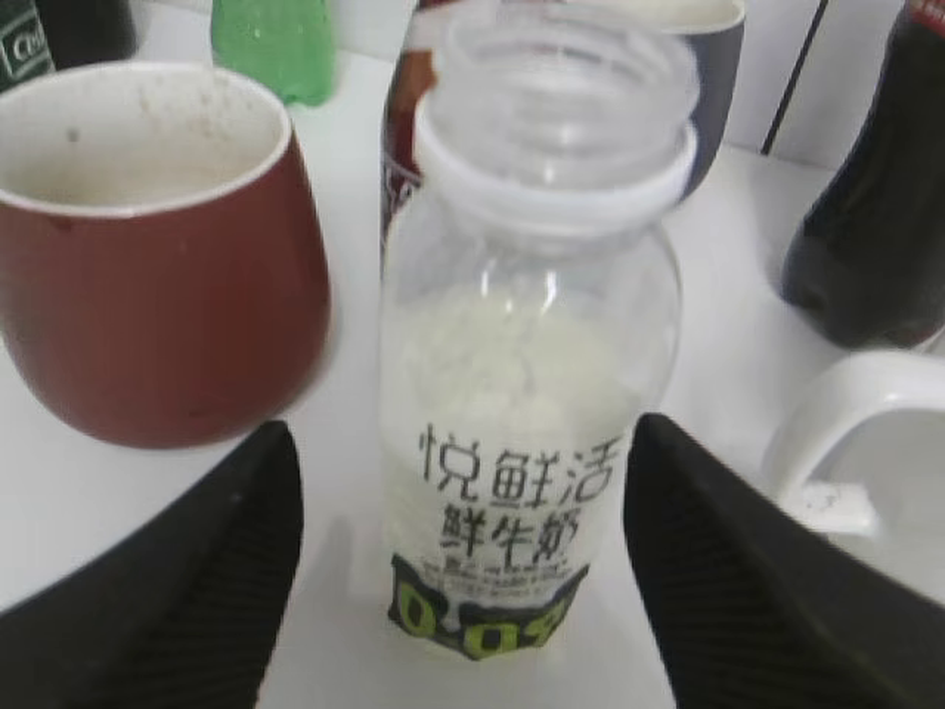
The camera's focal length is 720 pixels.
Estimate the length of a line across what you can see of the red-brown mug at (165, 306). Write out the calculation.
True size ≈ 10.6 cm
Edge pixels: (165, 65), (165, 446)
Size in the image = 446 - 65 = 381 px
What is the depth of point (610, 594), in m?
0.19
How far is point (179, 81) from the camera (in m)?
0.21
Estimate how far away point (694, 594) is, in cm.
9.4
